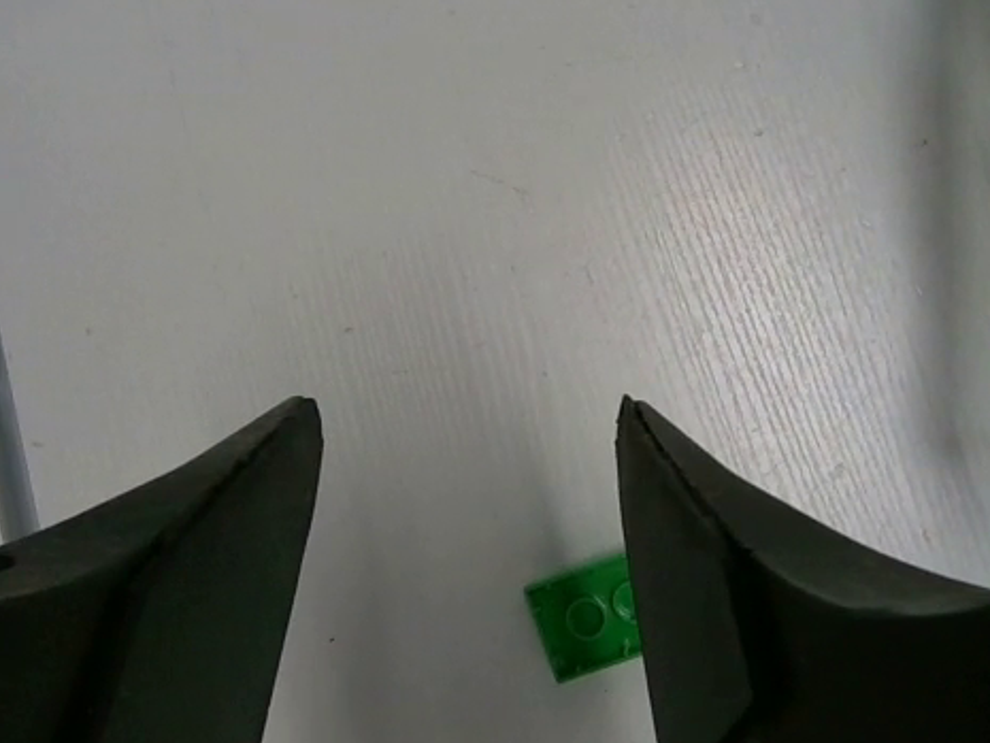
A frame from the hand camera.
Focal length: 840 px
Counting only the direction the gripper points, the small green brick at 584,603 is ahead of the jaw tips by 2.0 cm.
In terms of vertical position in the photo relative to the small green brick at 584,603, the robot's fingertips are further up.
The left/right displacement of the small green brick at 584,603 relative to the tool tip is 3.3 cm right.
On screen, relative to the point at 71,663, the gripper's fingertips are higher.
